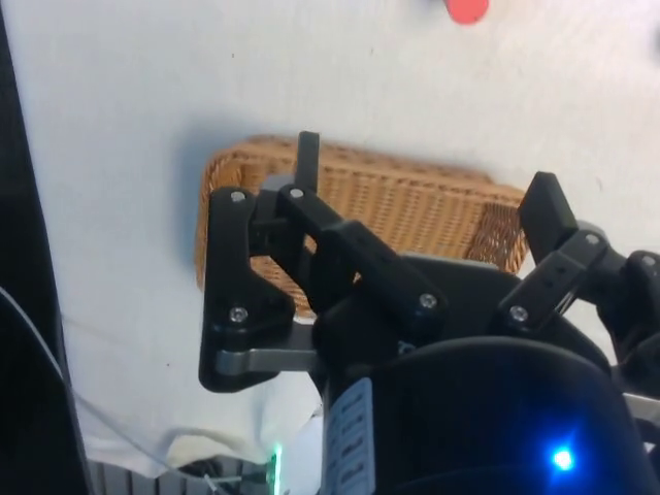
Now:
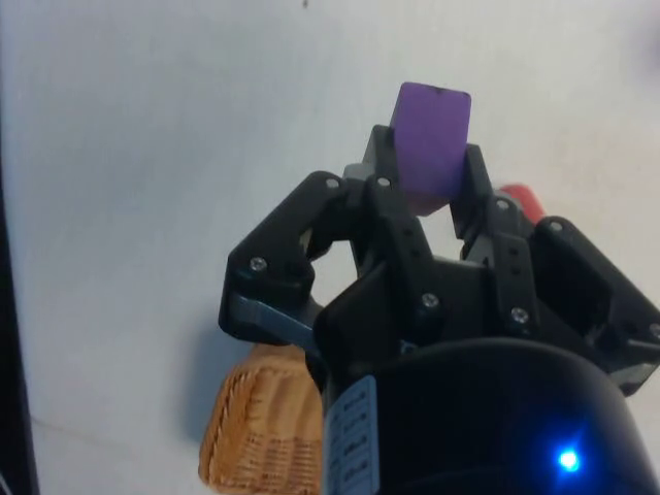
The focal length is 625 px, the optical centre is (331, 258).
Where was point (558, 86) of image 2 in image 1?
out of view
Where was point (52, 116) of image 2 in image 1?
out of view
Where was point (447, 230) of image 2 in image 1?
[396, 21]
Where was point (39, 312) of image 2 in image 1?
[45, 133]
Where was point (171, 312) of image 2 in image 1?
[159, 128]
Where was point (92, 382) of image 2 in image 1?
[99, 207]
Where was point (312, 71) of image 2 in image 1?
out of view
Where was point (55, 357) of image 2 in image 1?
[64, 181]
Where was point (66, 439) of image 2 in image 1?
[85, 272]
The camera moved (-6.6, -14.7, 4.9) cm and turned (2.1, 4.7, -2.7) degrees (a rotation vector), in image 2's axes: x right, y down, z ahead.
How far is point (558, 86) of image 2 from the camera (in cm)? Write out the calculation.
Match in image 1: out of view, so can't triangulate
Depth ≈ 39.3 cm
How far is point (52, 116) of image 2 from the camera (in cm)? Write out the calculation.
Match in image 1: out of view, so can't triangulate
Depth ≈ 39.6 cm
